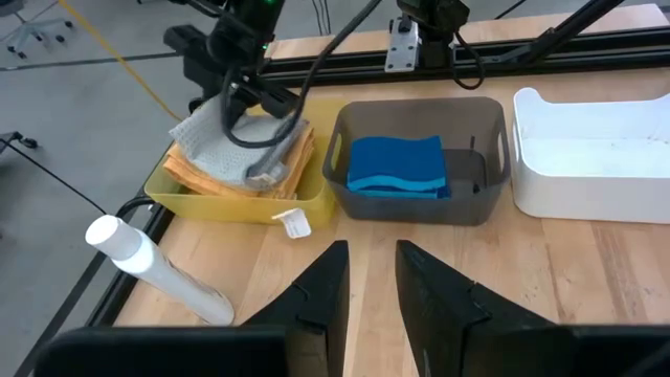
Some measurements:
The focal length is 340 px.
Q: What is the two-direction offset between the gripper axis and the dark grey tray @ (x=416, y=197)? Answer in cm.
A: right: 7.3 cm, down: 7.5 cm
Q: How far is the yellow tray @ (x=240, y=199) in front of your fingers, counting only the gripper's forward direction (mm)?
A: 288 mm
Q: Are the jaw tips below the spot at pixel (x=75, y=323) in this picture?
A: no
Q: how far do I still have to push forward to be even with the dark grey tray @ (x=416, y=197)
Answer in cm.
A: 24.7 cm
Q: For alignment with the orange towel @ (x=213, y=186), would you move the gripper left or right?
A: left
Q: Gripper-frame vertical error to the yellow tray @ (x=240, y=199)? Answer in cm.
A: down: 9.4 cm
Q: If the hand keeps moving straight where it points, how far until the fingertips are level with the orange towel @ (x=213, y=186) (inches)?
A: 12.9 in
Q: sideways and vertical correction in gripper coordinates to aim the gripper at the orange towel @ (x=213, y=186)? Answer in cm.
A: left: 17.7 cm, down: 9.1 cm
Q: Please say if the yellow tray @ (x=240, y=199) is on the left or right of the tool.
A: left
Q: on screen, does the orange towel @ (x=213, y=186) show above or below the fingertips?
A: above
